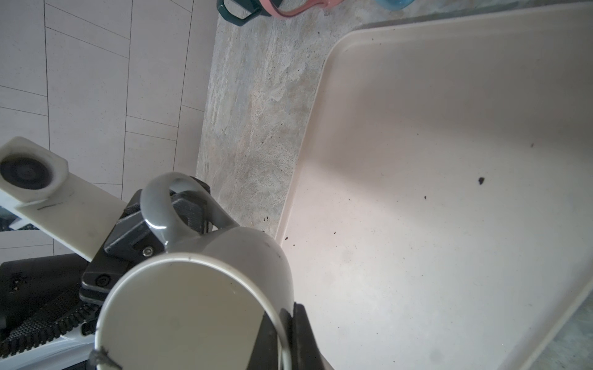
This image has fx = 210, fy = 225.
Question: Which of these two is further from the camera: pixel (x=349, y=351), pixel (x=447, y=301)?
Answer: Pixel (x=349, y=351).

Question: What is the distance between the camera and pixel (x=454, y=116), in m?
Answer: The depth is 0.184 metres.

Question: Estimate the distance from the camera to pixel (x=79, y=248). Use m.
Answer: Its depth is about 0.144 metres.

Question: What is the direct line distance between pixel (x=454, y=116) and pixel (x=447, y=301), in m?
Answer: ~0.155 metres

